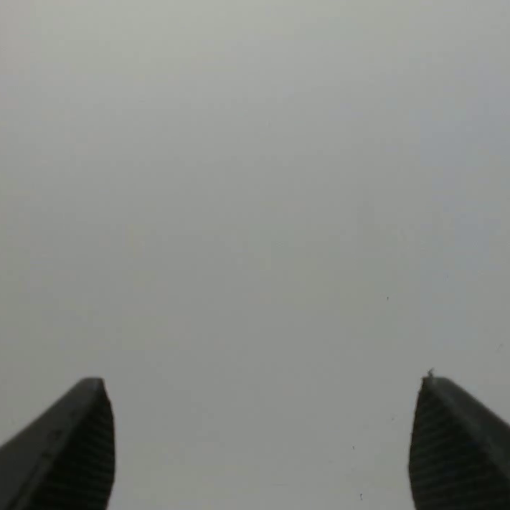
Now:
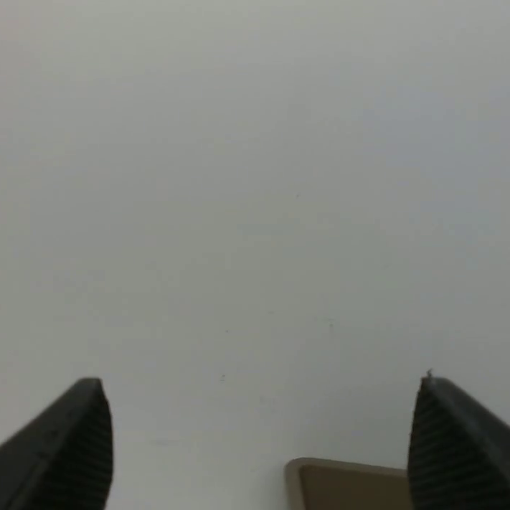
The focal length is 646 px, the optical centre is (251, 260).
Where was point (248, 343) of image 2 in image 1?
[371, 454]
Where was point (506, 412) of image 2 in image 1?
out of view
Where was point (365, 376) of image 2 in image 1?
hidden
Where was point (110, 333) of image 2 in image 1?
[234, 470]
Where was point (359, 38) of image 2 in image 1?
[404, 139]
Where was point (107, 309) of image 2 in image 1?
[226, 446]
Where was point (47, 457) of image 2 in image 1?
on the gripper
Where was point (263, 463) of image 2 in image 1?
out of view
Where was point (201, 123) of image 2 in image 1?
[275, 252]
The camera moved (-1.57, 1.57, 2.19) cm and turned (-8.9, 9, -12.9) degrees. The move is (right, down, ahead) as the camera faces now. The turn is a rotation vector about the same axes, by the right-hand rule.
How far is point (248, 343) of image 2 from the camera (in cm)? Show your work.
Same point in image 1: (371, 454)
Lens distortion: small
Corrected for the turn = (371, 454) rotated by (8.9, -9, 12.9) degrees = (233, 357)
Shift in x = 233 − 248 = -15 px
Pixels from centre = 233 − 251 = -18 px
Depth = (focal length × move right − pixels from centre × move ahead) / shift = (646 × (-1.57) − (-18) × 2.19) / (-15) = (-1014.22 − (-39.42)) / (-15) = -974.8 / (-15) = 65.0 cm
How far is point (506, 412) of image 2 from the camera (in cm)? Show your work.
Same point in image 1: out of view, so can't triangulate
Estimated depth ≈ 68.3 cm
